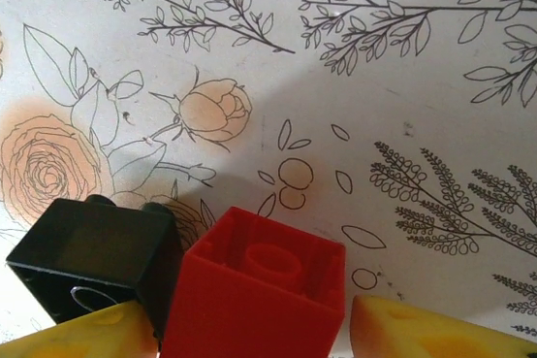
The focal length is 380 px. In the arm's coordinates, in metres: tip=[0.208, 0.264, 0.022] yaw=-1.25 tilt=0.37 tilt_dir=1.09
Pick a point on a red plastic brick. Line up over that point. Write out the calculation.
Red plastic brick: pixel (257, 313)
Going straight down, the gripper lands at: (254, 316)
Gap right in the picture ≈ 0.006 m
Gap up in the picture ≈ 0.013 m
Picture right, in the arm's axes = (cos(yaw), sin(yaw)) = (cos(-1.25), sin(-1.25)) = (0.315, -0.949)
Picture up, in the arm's axes = (-sin(yaw), cos(yaw)) = (0.949, 0.315)
Move = gap right · picture right + gap up · picture up = 0.006 · (0.315, -0.949) + 0.013 · (0.949, 0.315) = (0.014, -0.002) m
Target = tip + move = (0.208, 0.264) + (0.014, -0.002) = (0.222, 0.262) m
Length of the move = √(0.014² + (-0.002)²) = 0.014 m
Lined up before the move (within 0.02 m)? 0.014 < 0.02, so yes
